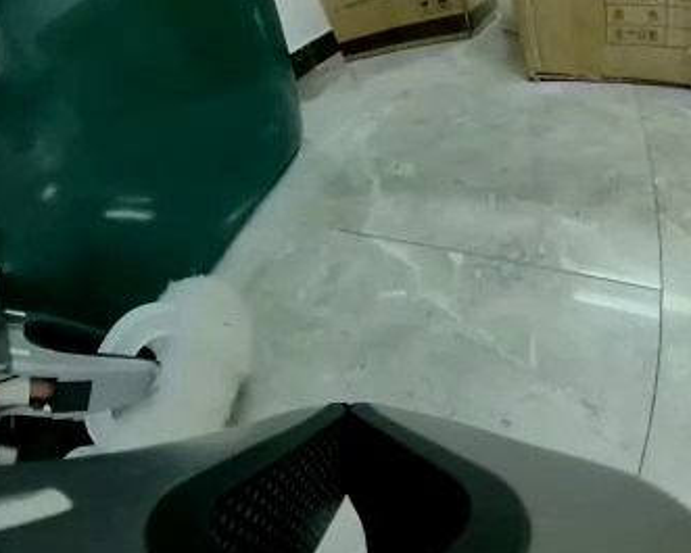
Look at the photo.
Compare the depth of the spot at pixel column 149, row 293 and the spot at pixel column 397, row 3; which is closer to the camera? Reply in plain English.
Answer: Going with the spot at pixel column 149, row 293.
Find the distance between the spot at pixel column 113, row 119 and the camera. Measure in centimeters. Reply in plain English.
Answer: Around 26.1 cm.
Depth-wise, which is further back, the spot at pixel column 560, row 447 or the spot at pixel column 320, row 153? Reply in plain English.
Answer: The spot at pixel column 320, row 153, it's more distant.
